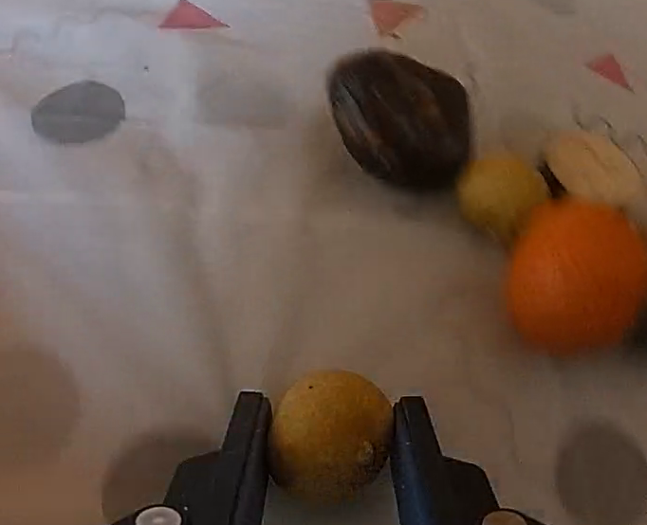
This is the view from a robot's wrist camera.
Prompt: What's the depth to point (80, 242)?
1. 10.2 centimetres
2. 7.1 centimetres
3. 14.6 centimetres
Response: 3

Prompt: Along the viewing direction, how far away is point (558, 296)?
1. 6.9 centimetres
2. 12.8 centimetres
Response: 2

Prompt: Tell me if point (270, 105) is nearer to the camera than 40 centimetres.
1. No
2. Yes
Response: 2

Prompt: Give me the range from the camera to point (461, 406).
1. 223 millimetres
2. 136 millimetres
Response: 2

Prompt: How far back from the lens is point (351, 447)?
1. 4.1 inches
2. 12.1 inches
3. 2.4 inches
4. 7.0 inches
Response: 1

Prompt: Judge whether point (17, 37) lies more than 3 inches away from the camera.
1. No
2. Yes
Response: 2

